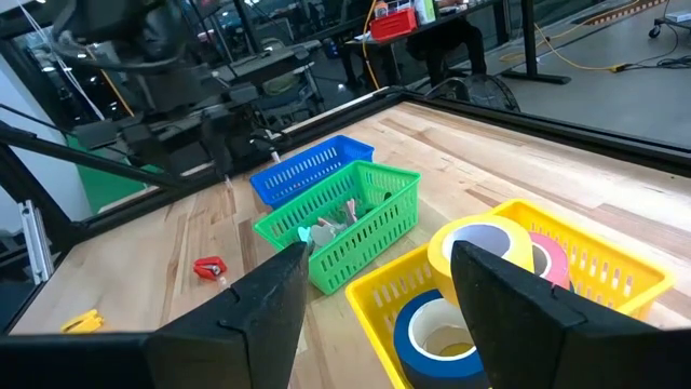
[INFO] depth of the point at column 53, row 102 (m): 2.97
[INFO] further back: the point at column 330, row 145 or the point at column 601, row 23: point at column 601, row 23
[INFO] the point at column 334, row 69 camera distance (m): 3.60
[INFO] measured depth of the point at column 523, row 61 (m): 3.51
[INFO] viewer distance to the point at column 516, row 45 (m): 3.89
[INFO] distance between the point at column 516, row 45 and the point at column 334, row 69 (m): 2.08
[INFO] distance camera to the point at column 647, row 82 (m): 2.38
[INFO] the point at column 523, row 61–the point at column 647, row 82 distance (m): 1.31
